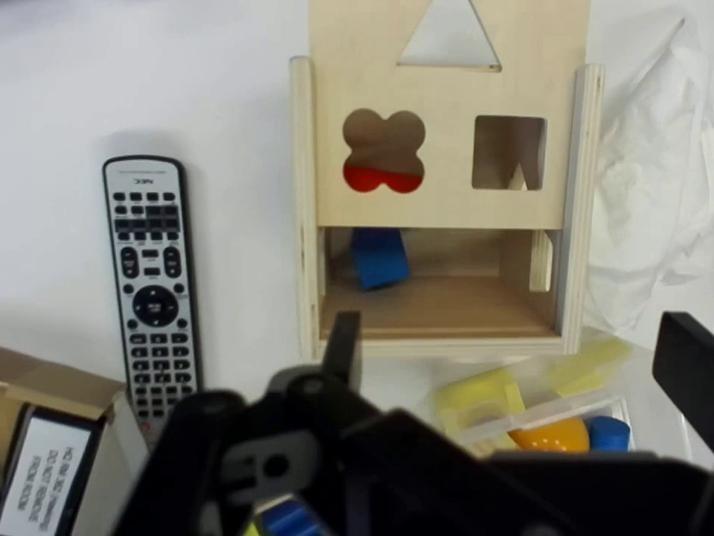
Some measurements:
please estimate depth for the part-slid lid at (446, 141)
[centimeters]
24.3

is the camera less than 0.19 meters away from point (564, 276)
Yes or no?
No.

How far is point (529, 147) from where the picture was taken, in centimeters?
25.4

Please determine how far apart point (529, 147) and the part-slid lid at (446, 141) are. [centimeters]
4.3

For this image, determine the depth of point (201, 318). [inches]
16.1

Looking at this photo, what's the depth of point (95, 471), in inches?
15.5

